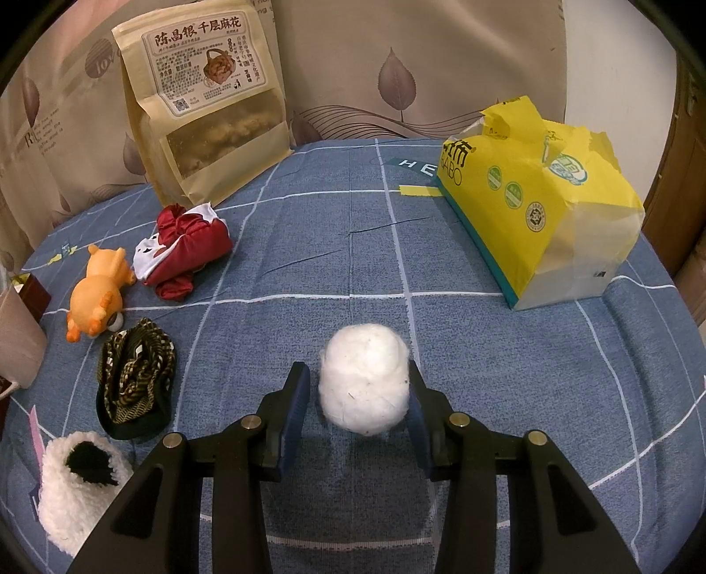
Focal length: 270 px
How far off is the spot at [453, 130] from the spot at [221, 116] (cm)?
31.3 cm.

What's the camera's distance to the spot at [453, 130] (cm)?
32.5 cm.

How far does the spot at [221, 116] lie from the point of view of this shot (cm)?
20.7 cm.

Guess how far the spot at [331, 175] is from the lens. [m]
0.259 m.

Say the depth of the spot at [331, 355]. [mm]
104 mm.

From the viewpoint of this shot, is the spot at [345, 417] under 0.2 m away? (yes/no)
Yes.

